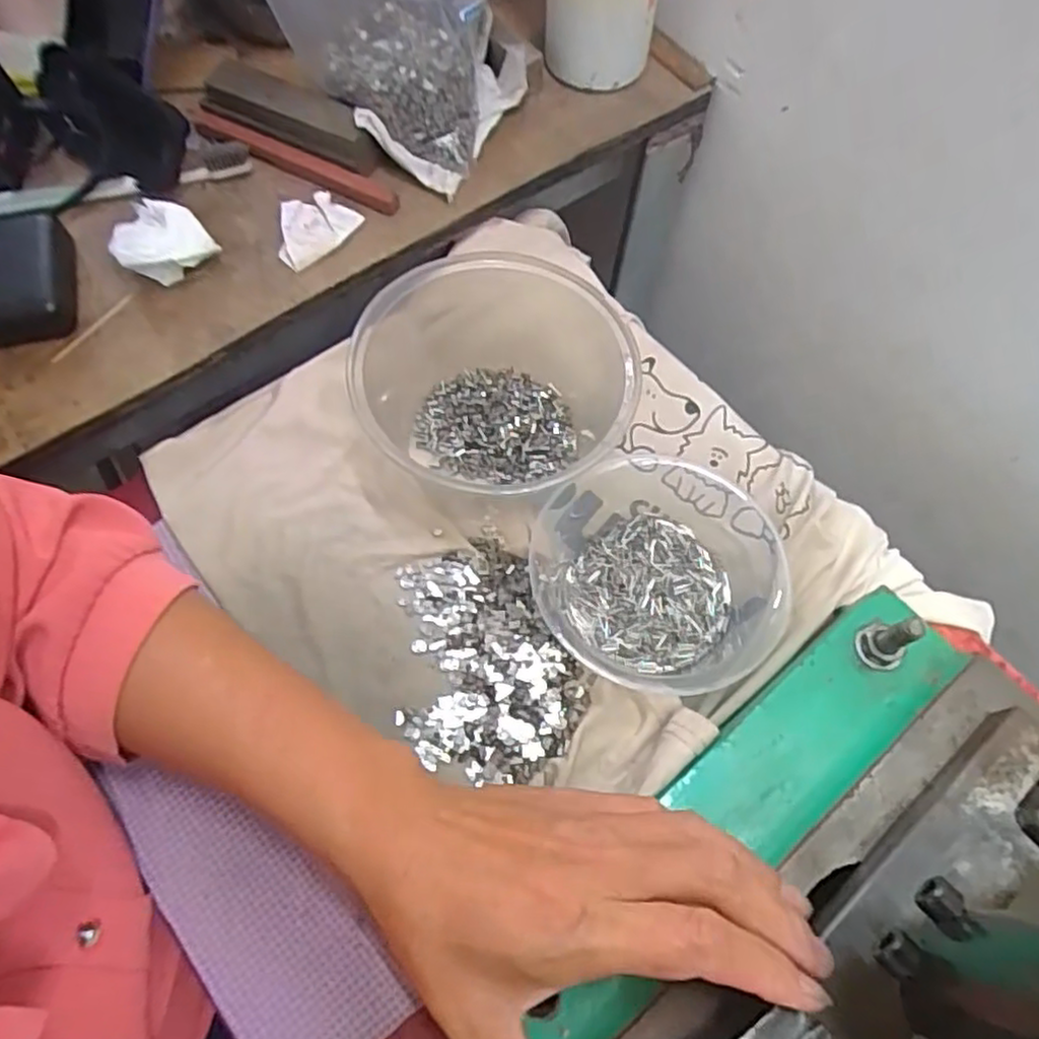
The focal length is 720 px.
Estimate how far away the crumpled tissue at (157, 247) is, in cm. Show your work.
Edge pixels: (139, 201), (196, 268)
Physical size ≈ 5.1 cm
Size in pixels = √((196 - 139)² + (268 - 201)²) = 88 px
Distance from the camera = focal length · physical size / size in pixels = 720 · 5.1 / 88 = 41.7 cm
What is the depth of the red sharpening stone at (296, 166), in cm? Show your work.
Edge pixels: (194, 118), (399, 205)
Physical size ≈ 14.1 cm
Size in pixels = √((399 - 194)² + (205 - 118)²) = 223 px
Distance from the camera = focal length · physical size / size in pixels = 720 · 14.1 / 223 = 45.5 cm
